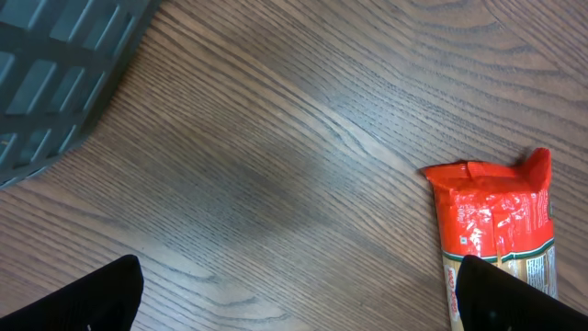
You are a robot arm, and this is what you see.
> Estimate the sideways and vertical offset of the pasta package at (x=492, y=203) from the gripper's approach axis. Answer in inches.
5.9 inches to the right, then 2.0 inches down
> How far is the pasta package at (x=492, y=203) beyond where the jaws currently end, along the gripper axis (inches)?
roughly 4.7 inches
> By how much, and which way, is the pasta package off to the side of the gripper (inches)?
5.9 inches to the right
